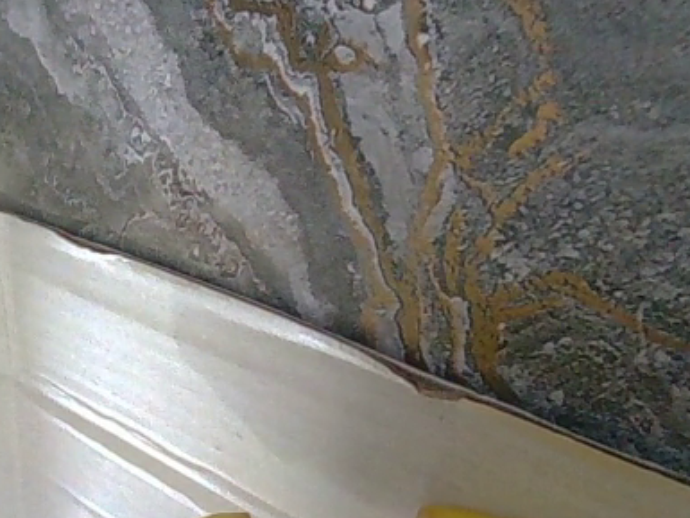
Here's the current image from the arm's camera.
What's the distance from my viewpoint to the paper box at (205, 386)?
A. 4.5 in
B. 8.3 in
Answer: A
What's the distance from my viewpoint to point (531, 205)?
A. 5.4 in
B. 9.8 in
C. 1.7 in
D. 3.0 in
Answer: D
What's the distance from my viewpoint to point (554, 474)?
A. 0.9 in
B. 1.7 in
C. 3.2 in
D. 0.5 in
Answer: C
